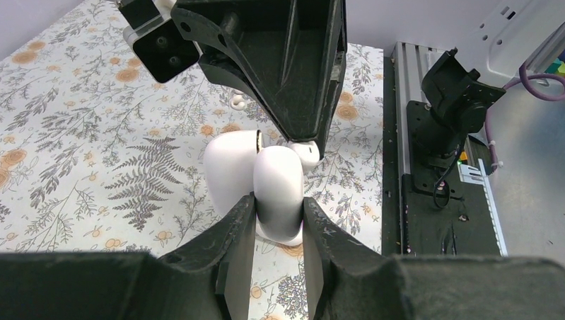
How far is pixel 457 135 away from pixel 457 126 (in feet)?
0.07

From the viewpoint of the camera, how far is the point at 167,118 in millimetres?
496

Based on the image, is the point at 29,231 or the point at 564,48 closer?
the point at 29,231

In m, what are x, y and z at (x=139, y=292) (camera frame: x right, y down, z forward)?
(-0.017, 0.016, 0.036)

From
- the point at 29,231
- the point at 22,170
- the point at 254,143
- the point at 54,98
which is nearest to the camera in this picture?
the point at 254,143

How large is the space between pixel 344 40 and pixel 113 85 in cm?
49.0

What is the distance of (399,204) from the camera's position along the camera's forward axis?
43.5 cm

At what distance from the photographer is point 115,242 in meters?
0.36

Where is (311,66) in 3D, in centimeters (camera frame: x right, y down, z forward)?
(1.5, -4.7, 15.5)

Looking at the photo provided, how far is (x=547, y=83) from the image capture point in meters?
0.62

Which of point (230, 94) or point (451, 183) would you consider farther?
point (230, 94)

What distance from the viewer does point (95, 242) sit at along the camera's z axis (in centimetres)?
36.0

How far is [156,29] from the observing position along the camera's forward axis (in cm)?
21.4

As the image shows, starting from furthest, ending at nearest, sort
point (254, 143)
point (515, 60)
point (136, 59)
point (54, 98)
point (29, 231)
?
1. point (136, 59)
2. point (54, 98)
3. point (29, 231)
4. point (515, 60)
5. point (254, 143)

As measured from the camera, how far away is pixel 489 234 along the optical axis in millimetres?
396

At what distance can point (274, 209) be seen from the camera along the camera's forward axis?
0.434 ft

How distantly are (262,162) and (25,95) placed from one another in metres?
0.58

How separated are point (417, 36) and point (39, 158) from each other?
750mm

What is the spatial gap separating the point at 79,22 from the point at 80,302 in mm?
820

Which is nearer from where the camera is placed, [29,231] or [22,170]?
[29,231]

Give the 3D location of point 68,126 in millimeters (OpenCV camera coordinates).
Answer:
(-334, -52, 472)

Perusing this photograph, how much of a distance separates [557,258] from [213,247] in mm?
490

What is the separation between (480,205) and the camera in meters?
0.42
